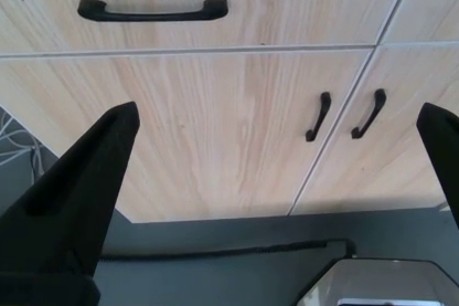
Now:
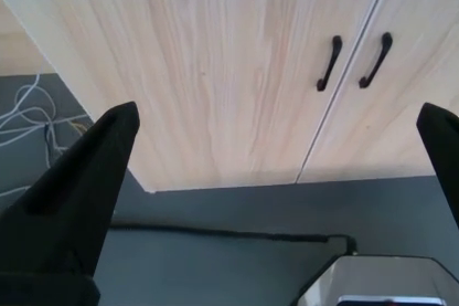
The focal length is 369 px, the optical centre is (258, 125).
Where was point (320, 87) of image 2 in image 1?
[310, 138]
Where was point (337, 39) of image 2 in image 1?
[325, 95]
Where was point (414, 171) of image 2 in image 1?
[413, 203]
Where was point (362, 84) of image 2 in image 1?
[355, 134]
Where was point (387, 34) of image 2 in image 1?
[381, 91]
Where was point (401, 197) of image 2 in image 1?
[398, 229]
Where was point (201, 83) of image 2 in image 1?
[181, 134]
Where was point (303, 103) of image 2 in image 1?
[293, 150]
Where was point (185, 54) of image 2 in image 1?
[161, 110]
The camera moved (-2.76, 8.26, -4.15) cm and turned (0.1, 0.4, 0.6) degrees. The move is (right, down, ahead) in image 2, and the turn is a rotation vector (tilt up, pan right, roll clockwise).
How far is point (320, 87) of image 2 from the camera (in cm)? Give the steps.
Match in image 1: (310, 138)
Lens distortion: small
Corrected for the turn = (310, 138) rotated by (-0.1, -0.4, -0.6) degrees = (308, 138)
Shift in y = 138 - 87 = 51 px
Pixels from centre = 138 - 125 = 13 px
Depth = (focal length * move down - pixels from centre * move ahead) / shift = (369 * 8.26 - 13 * (-4.15)) / 51 = (3047.94 - (-53.95)) / 51 = 3101.89 / 51 = 60.8 cm
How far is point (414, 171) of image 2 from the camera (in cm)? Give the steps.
Match in image 1: (413, 203)
Lens distortion: small
Corrected for the turn = (413, 203) rotated by (-0.1, -0.4, -0.6) degrees = (411, 202)
Shift in y = 202 - 171 = 31 px
Pixels from centre = 202 - 125 = 77 px
Depth = (focal length * move down - pixels from centre * move ahead) / shift = (369 * 8.26 - 77 * (-4.15)) / 31 = (3047.94 - (-319.55)) / 31 = 3367.49 / 31 = 108.6 cm
